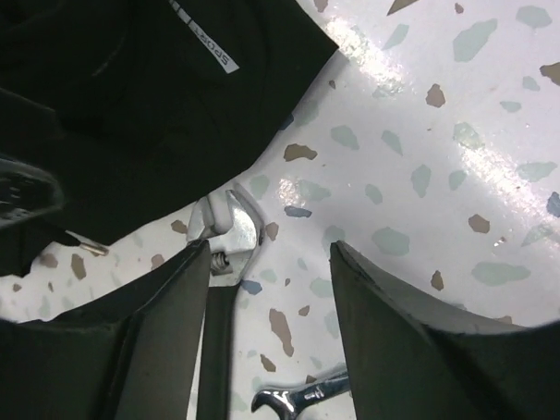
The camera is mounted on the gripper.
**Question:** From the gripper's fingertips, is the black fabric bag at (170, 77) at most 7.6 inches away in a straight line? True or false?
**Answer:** True

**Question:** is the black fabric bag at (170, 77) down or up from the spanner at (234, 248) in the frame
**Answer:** Up

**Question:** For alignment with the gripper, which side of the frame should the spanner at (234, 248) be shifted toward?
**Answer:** Right

